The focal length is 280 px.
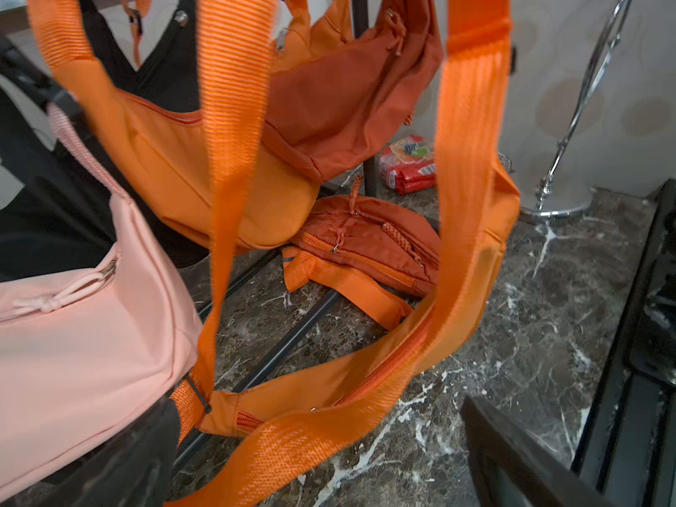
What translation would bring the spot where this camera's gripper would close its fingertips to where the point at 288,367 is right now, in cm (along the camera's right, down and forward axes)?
(-6.5, 9.9, 29.8)

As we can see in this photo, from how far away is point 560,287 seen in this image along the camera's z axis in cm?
42.6

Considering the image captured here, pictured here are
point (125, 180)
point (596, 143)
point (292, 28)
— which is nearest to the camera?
point (125, 180)

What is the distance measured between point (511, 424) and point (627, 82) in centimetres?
71.0

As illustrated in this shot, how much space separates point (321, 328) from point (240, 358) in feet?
0.415

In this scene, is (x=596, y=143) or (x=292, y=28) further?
(x=596, y=143)

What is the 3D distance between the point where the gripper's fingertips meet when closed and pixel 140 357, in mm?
138

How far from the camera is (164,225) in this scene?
22.3 cm

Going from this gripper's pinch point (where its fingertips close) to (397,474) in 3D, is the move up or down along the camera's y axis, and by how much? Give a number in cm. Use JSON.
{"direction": "down", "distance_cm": 16.5}

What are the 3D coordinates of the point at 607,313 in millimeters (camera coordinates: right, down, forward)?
(349, 74, 393)

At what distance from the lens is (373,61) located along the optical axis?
1.125 feet

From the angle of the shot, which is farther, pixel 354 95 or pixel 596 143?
pixel 596 143

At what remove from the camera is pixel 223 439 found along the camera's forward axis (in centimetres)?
33.9

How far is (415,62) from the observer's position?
35.3cm

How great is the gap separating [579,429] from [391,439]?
0.636 ft

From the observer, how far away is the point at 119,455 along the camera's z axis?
0.066m

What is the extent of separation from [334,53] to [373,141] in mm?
103

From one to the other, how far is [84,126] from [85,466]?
175 mm

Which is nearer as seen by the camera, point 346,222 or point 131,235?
point 131,235

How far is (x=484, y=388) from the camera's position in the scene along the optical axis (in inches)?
13.63

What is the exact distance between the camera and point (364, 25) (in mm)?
382

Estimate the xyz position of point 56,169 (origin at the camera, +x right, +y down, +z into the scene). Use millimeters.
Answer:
(-191, -53, 180)

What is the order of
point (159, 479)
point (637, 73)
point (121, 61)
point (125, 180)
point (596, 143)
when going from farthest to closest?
point (596, 143)
point (637, 73)
point (121, 61)
point (125, 180)
point (159, 479)

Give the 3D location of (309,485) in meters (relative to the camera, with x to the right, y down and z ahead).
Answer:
(-0.031, 0.231, 0.300)

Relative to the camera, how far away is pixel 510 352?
0.372 metres

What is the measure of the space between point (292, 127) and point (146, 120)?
0.431 ft

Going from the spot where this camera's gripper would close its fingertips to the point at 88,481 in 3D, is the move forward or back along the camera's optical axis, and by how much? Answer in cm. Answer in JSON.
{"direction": "back", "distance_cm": 3.6}
